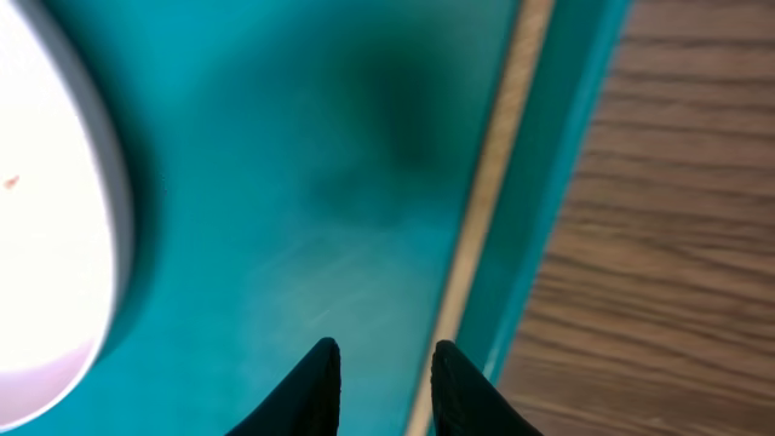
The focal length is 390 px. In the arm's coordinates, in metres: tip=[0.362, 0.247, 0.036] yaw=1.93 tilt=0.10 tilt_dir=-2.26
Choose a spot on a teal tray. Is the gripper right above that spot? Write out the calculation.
Teal tray: pixel (299, 107)
Going straight down, the gripper lands at: (389, 281)
Offset right in the image ≈ -0.027 m
Offset up in the image ≈ 0.056 m
Image right, in the arm's axes = (cos(yaw), sin(yaw)) = (cos(1.93), sin(1.93)) = (-0.352, 0.936)
Image up, in the arm's axes = (-sin(yaw), cos(yaw)) = (-0.936, -0.352)
Move = offset right · image right + offset up · image up = -0.027 · (-0.352, 0.936) + 0.056 · (-0.936, -0.352) = (-0.043, -0.045) m
Target = tip + move = (0.362, 0.247) + (-0.043, -0.045) = (0.319, 0.202) m
Length of the move = √((-0.043)² + (-0.045)²) = 0.062 m
Lined up (within 0.02 m)? 0.062 ≥ 0.02, so no
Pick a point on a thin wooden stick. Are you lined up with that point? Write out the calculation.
Thin wooden stick: pixel (530, 36)
Going straight down, the gripper lands at: (389, 281)
Offset right in the image ≈ 0.035 m
Offset up in the image ≈ 0.074 m
Image right, in the arm's axes = (cos(yaw), sin(yaw)) = (cos(1.93), sin(1.93)) = (-0.352, 0.936)
Image up, in the arm's axes = (-sin(yaw), cos(yaw)) = (-0.936, -0.352)
Move = offset right · image right + offset up · image up = 0.035 · (-0.352, 0.936) + 0.074 · (-0.936, -0.352) = (-0.082, 0.007) m
Target = tip + move = (0.362, 0.247) + (-0.082, 0.007) = (0.280, 0.254) m
Length of the move = √((-0.082)² + 0.007²) = 0.082 m
Lined up (within 0.02 m)? 0.082 ≥ 0.02, so no
